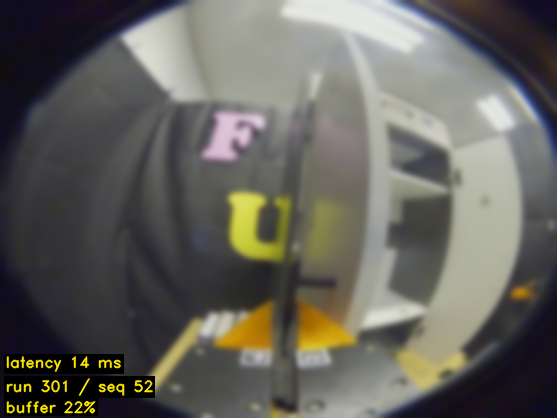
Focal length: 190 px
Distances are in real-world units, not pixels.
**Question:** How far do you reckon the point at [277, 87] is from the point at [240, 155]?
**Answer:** Just about 160.7 cm.

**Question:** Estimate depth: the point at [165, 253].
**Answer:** It's about 75.1 cm away.

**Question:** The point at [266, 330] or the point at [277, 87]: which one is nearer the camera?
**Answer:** The point at [266, 330] is closer.

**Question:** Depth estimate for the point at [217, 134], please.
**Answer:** Its depth is about 89.8 cm.

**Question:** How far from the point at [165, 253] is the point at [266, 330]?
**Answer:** My estimate is 86.3 cm.

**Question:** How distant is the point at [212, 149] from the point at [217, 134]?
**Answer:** About 10.4 cm apart.

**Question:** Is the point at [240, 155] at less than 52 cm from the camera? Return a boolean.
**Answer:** False

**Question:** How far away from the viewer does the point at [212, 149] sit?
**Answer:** Around 88.6 cm.

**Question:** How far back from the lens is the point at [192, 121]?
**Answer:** Around 86.8 cm.

